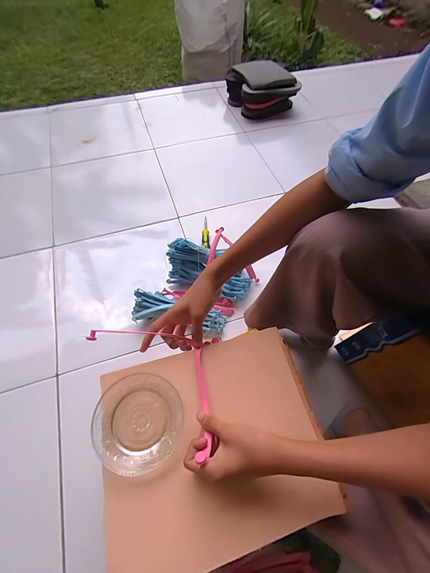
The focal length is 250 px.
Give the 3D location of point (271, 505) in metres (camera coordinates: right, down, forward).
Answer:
(0.068, 0.266, 0.306)

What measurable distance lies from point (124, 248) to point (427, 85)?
27.43 inches

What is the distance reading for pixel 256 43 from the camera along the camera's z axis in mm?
1593

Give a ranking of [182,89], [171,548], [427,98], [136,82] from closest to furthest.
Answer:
[427,98] → [171,548] → [182,89] → [136,82]

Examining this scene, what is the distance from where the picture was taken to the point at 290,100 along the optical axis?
3.563 ft

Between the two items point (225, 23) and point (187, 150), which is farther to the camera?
point (225, 23)

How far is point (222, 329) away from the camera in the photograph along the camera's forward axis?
65.6 cm

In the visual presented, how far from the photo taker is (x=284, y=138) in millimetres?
1110

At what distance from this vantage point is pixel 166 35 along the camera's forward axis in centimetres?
198.5

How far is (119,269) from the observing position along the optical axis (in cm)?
72.7

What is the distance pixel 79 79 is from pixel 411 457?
7.844 feet

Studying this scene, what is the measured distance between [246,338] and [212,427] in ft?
0.461

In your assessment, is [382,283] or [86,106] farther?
[86,106]

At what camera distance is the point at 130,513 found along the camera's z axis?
0.964 feet

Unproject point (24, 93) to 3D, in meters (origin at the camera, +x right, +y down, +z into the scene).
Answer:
(-1.142, -1.158, 1.518)

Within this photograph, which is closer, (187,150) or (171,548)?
(171,548)

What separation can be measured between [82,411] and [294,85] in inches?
52.51

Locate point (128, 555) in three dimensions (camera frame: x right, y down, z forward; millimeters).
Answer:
(-94, 292, 275)

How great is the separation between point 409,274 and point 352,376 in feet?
1.202

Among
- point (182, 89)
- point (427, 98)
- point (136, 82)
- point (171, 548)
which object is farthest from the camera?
point (136, 82)

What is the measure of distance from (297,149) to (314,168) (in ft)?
0.443

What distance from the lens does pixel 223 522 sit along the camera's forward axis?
29.6cm

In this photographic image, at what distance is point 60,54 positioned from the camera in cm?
186.9
